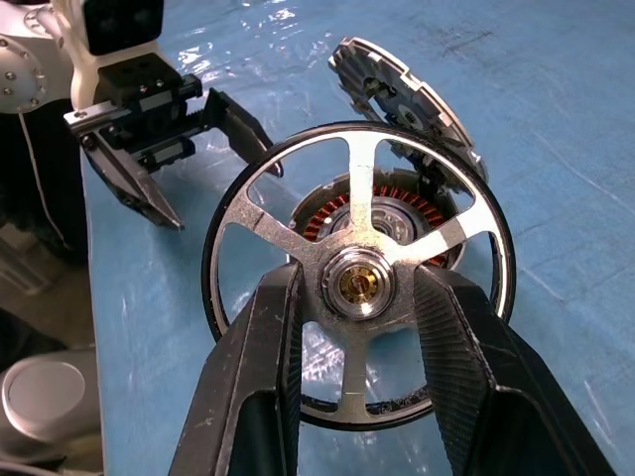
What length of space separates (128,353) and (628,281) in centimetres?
25.2

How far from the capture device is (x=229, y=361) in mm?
65

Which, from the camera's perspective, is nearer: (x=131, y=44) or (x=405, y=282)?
(x=405, y=282)

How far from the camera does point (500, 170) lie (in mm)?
249

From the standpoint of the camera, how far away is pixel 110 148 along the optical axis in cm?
20.0

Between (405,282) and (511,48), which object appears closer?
(405,282)

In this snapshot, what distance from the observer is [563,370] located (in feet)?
0.535

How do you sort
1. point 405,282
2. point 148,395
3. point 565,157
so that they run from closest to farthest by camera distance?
point 405,282 < point 148,395 < point 565,157

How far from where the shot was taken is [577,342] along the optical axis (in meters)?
0.169

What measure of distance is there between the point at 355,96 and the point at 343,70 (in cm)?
1.8

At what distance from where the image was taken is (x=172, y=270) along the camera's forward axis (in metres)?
0.240

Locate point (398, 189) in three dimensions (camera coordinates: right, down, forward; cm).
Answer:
(4.5, -2.6, 20.7)

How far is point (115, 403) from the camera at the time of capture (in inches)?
7.42

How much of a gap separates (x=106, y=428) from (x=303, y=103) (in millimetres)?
281

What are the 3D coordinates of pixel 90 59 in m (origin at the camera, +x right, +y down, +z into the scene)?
(-0.117, -0.095, 0.204)

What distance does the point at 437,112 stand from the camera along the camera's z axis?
129 millimetres

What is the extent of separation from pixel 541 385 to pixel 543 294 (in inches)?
5.80

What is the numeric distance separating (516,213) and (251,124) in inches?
6.27

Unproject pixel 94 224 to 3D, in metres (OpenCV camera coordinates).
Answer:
(-0.159, -0.010, 0.282)

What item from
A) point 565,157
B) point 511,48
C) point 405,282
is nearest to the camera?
point 405,282

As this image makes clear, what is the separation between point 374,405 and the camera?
0.100 meters

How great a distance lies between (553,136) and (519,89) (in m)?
0.065

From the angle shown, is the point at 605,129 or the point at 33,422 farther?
the point at 33,422
